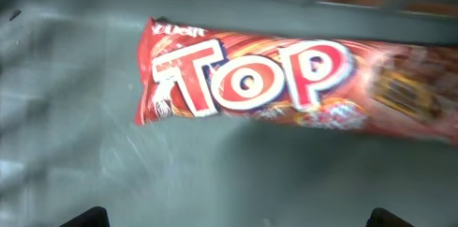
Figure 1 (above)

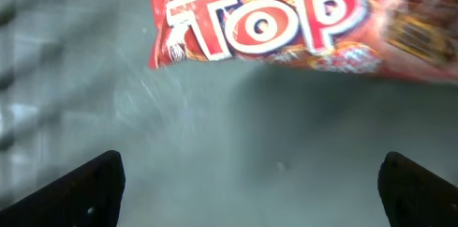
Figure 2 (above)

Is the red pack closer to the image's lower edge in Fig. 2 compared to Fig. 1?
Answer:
No.
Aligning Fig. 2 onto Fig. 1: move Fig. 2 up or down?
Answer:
Down.
